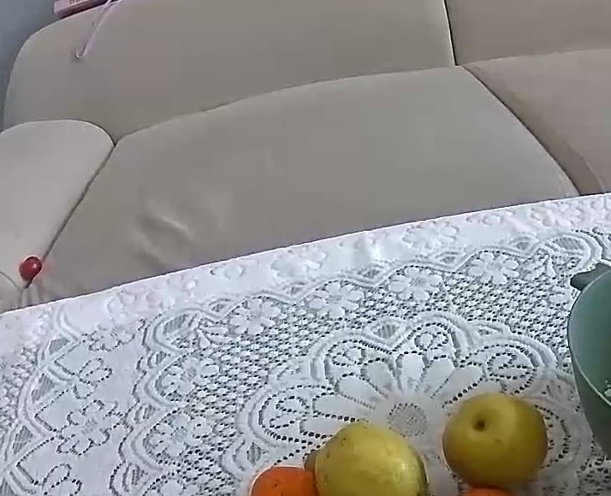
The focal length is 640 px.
[request] How far is it from the spot at (368, 180) over to the spot at (231, 297)?
A. 175 millimetres
B. 265 millimetres
C. 402 millimetres
D. 610 millimetres
[reply] B
[request] delta depth the spot at (108, 324) vs the spot at (84, 485)?
A. 198 millimetres
B. 376 millimetres
[reply] A
[request] If I'm looking through this camera, how far away is the spot at (231, 297)?
A. 1309 millimetres
B. 633 millimetres
C. 2705 millimetres
D. 5589 millimetres
[reply] B
[request] Is it the spot at (368, 180) or the spot at (174, 485) that's farther from the camera?
A. the spot at (174, 485)
B. the spot at (368, 180)
[reply] B
[request] Estimate the camera's range to the spot at (165, 284).
A. 688 millimetres
B. 1996 millimetres
C. 1172 millimetres
D. 3399 millimetres
[reply] A
[request] Camera distance of the spot at (45, 198)?
A. 1007 millimetres
B. 521 millimetres
[reply] A
[request] So how far is the spot at (84, 485) from the spot at (45, 198)?
A. 671 millimetres
B. 1033 millimetres
[reply] A
[request] How far is the spot at (165, 284) away from the spot at (174, 485)?
A. 295 millimetres
B. 568 millimetres
[reply] A
